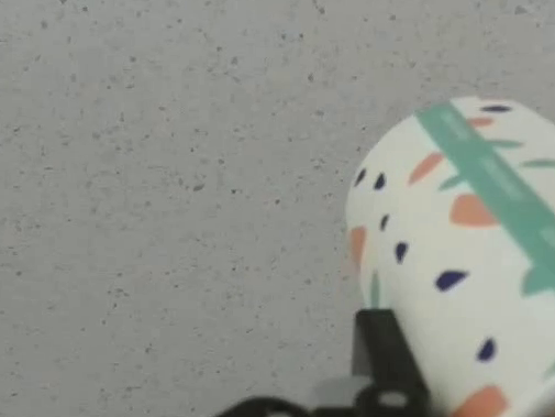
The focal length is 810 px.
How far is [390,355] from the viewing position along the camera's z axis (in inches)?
5.74

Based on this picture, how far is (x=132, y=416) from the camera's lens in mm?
571

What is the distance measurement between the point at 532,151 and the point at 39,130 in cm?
33.1

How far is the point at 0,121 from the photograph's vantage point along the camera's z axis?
438 millimetres

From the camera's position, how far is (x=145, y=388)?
55.8 centimetres

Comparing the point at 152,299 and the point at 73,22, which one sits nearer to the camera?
the point at 73,22

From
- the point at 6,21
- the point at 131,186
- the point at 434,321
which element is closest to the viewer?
the point at 434,321

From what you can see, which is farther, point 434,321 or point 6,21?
point 6,21

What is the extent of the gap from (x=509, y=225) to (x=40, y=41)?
328 millimetres

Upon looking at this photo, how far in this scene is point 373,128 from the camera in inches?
18.26

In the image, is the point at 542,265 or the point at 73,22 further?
the point at 73,22

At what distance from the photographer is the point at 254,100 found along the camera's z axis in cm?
44.8

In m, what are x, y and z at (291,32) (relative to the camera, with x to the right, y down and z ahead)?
(0.007, -0.091, 0.429)

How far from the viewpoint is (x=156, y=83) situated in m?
0.436

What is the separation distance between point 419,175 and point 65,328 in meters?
0.390

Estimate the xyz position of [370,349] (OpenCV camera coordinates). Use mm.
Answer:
(17, 26, 149)

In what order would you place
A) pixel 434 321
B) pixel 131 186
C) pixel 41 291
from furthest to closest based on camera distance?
pixel 41 291 → pixel 131 186 → pixel 434 321

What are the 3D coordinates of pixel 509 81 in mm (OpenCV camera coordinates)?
(127, -69, 456)

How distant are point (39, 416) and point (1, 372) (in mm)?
49

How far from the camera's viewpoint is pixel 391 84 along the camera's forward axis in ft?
1.479

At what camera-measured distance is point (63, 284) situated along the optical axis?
1.642 feet

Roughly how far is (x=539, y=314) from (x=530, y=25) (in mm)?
350

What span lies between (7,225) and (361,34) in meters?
0.231
